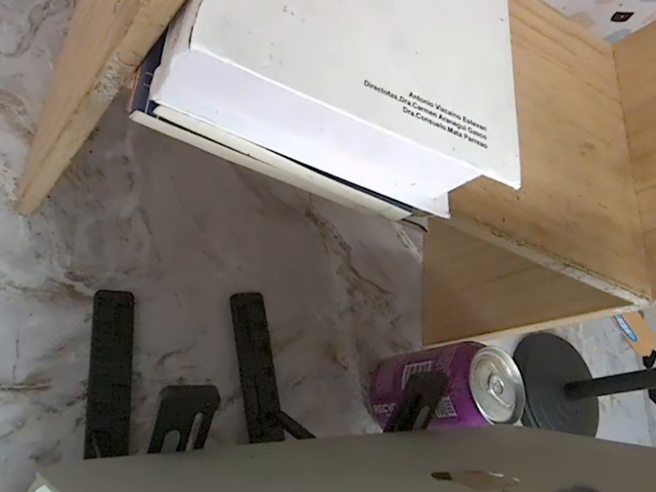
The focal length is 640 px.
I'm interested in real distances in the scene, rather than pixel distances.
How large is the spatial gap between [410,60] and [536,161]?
0.612 feet

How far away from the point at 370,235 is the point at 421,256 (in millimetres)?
61

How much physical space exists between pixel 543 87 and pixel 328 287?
23.4 centimetres

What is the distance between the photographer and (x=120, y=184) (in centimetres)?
48.4

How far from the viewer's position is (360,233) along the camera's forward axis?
0.61 m

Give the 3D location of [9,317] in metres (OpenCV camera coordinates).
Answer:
(-0.217, 0.045, 0.417)

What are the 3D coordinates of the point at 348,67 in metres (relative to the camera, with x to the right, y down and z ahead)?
(0.007, -0.066, 0.251)

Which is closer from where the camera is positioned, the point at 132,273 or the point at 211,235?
the point at 132,273

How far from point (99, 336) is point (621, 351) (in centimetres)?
61.0

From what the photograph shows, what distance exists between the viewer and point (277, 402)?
1.673ft

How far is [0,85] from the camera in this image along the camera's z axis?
1.457 feet

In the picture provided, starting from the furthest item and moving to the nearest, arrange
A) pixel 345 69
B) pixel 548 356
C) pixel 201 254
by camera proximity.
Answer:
pixel 548 356 → pixel 201 254 → pixel 345 69

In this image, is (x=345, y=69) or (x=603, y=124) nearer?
(x=345, y=69)

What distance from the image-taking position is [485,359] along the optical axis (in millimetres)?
502

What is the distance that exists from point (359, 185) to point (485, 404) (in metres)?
0.25

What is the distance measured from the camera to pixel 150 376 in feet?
1.53

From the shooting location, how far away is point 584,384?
67.4cm

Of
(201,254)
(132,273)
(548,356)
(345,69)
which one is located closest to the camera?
(345,69)

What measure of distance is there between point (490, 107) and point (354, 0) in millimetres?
75

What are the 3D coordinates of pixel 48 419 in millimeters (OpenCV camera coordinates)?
(-187, 106, 418)

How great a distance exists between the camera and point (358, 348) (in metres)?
0.58

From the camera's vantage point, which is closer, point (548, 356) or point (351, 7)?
point (351, 7)

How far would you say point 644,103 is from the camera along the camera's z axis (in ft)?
1.63
